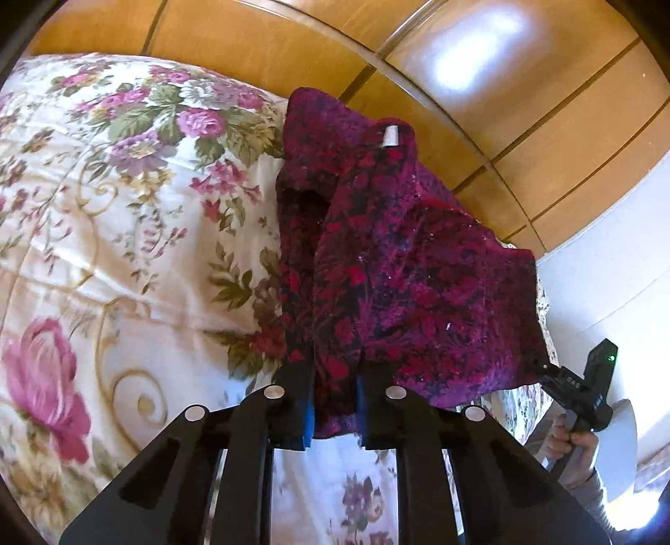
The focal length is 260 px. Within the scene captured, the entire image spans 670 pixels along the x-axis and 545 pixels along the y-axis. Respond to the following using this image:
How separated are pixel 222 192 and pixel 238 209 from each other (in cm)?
2.3

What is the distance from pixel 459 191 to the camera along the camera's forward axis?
2.049 feet

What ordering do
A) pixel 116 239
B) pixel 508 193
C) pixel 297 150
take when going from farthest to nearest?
pixel 508 193 → pixel 297 150 → pixel 116 239

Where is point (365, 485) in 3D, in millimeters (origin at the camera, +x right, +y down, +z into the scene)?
(20, 133, 129)

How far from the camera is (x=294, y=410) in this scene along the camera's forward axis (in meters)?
0.072

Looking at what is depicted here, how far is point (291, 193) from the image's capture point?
0.194 metres

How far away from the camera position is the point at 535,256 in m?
0.968

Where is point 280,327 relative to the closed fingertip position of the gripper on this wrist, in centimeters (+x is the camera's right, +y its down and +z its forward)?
(-3.3, -0.5, 2.6)

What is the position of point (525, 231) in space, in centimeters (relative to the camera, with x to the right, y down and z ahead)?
(73.8, -19.0, 79.3)

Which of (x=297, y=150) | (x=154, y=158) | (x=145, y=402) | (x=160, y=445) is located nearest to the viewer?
(x=160, y=445)

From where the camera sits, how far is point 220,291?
0.144 meters

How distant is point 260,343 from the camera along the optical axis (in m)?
0.143

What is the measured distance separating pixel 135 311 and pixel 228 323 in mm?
55

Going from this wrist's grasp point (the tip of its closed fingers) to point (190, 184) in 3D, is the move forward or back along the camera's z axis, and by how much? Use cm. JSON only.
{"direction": "forward", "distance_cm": 3.7}

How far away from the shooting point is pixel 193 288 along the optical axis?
0.134 metres

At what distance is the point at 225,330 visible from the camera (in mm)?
133

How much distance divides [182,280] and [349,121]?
0.231 meters

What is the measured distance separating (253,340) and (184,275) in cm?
5.7

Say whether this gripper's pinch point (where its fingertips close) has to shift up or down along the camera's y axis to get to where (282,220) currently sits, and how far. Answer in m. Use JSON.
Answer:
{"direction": "up", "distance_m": 0.080}

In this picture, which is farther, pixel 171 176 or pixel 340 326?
pixel 171 176

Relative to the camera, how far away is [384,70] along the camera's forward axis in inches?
13.65

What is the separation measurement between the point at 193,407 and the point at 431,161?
63.0cm

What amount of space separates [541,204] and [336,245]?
943 millimetres

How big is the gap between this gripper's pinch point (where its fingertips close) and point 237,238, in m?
0.102

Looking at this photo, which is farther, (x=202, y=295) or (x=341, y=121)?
(x=341, y=121)

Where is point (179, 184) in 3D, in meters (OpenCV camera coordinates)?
(-0.119, -0.073, 0.161)

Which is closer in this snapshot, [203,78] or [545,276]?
[203,78]
